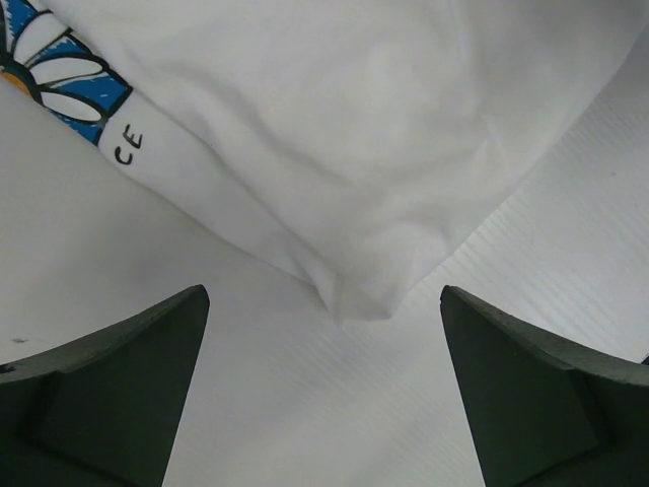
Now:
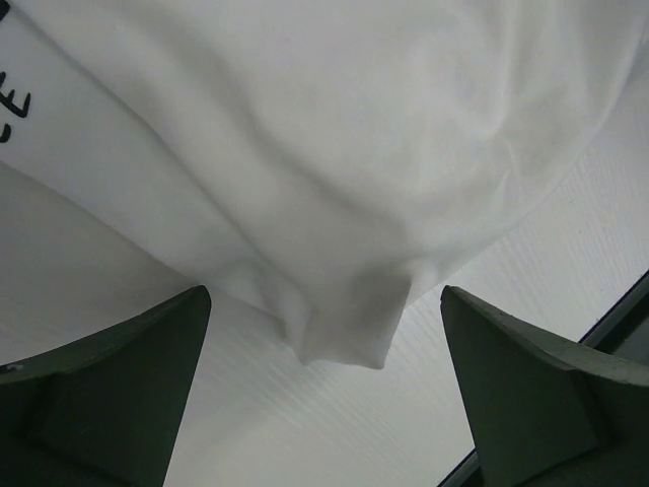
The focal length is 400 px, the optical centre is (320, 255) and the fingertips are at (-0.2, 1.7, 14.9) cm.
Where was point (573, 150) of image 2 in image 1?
[557, 113]
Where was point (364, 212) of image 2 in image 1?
[353, 185]
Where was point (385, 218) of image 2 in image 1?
[372, 188]
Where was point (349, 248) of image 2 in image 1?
[349, 216]
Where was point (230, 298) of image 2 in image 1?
[276, 270]
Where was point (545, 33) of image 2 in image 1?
[493, 23]
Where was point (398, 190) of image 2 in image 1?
[379, 164]
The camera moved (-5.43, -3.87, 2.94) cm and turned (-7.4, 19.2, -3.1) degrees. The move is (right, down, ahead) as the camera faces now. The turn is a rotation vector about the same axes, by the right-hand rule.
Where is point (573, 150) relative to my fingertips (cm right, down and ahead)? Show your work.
Match in image 1: (557, 113)
Lens distortion: small
Without the rotation = (557, 113) rotated by (7.4, -19.2, 3.1) degrees = (416, 83)
Shift in x = 416 − 573 = -157 px
Pixels from centre = 416 − 320 = 96 px
Depth = (focal length × move right − pixels from centre × move ahead) ÷ shift = (400 × (-5.43) − 96 × 2.94) ÷ (-157) = (-2172 − 282.24) ÷ (-157) = -2454.24 ÷ (-157) = 15.6 cm
Right of the camera ≈ 10.2 cm
Down from the camera ≈ -4.2 cm
From the fingertips = (right, down, depth) − fingertips = (10.2, -4.2, 15.6) − (-0.2, 1.7, 14.9) = (10.4, -5.9, 0.7) cm
Between the fingers? no
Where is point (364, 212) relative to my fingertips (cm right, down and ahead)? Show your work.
Match in image 1: (353, 185)
Lens distortion: small
Without the rotation = (353, 185) rotated by (7.4, -19.2, 3.1) degrees = (221, 125)
Shift in x = 221 − 364 = -143 px
Pixels from centre = 221 − 320 = -99 px
Depth = (focal length × move right − pixels from centre × move ahead) ÷ shift = (400 × (-5.43) − (-99) × 2.94) ÷ (-143) = (-2172 − (-291.06)) ÷ (-143) = -1880.94 ÷ (-143) = 13.2 cm
Right of the camera = (x − centre x) × depth ÷ focal length = (364 − 320) × 13.2 ÷ 400 = 1.5 cm
Down from the camera = (y − centre y) × depth ÷ focal length = (212 − 255) × 13.2 ÷ 400 = -1.4 cm
From the fingertips = (right, down, depth) − fingertips = (1.5, -1.4, 13.2) − (-0.2, 1.7, 14.9) = (1.7, -3.1, -1.7) cm
Between the fingers? no
